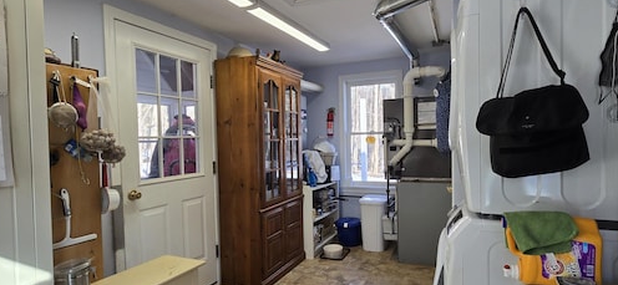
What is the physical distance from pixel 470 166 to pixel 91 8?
8.29 ft

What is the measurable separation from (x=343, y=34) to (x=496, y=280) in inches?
110

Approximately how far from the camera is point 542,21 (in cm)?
117

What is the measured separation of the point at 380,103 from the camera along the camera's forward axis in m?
4.66

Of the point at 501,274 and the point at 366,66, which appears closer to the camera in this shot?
the point at 501,274

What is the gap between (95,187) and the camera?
6.41 ft

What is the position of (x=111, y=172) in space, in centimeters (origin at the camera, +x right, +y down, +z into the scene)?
(-134, 21, 248)

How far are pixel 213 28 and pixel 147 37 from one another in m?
0.66

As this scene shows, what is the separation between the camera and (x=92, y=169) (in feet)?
6.39

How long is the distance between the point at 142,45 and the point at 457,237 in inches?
101

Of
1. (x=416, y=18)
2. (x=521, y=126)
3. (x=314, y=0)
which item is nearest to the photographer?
(x=521, y=126)

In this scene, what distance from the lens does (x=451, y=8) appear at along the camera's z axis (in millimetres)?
2791

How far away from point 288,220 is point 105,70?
83.2 inches

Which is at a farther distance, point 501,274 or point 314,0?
point 314,0

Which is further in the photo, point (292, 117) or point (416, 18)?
point (292, 117)

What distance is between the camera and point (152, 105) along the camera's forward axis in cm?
283

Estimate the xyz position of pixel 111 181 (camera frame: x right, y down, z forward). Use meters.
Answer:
(-1.33, 0.27, 2.47)

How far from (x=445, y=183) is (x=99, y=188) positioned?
10.0 ft

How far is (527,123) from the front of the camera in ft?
3.45

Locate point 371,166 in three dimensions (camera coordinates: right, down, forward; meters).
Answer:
(0.90, 0.34, 4.76)

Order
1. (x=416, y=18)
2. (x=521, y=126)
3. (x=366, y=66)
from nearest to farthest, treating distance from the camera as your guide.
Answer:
(x=521, y=126) → (x=416, y=18) → (x=366, y=66)

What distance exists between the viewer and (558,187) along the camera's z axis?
1155mm

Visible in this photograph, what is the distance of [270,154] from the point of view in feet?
11.3
